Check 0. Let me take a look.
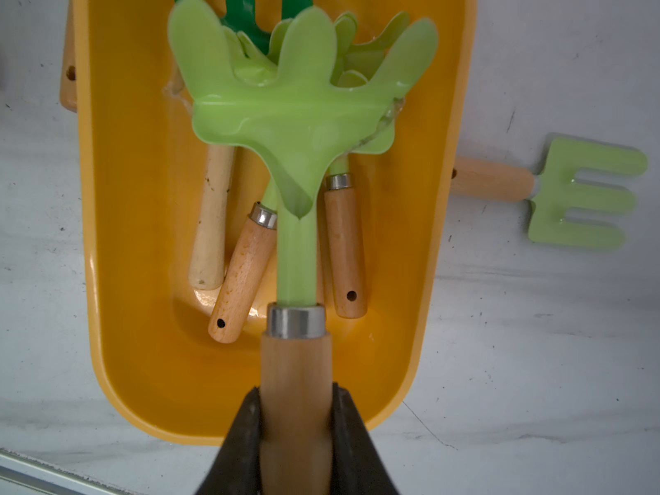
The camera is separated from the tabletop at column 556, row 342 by 25.5 cm.
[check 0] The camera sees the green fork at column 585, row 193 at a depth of 23.0 cm.
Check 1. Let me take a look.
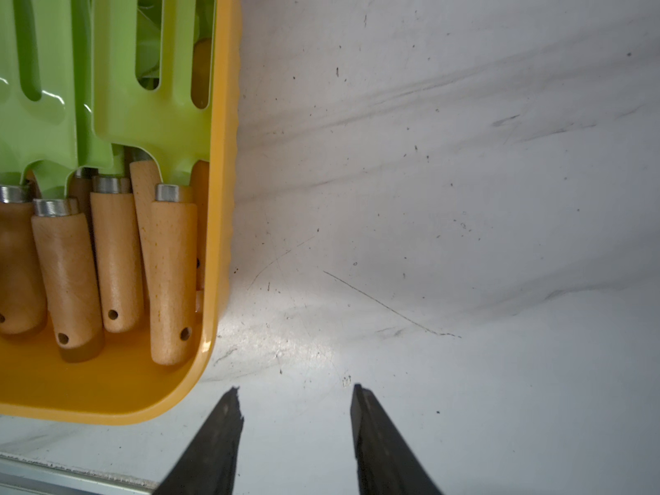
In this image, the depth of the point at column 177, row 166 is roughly 13.1 cm.
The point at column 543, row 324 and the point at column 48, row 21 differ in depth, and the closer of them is the point at column 48, row 21.
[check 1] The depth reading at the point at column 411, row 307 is 18.9 cm.
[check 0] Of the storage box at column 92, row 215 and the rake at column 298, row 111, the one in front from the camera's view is the rake.
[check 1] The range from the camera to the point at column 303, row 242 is 17.9 cm.
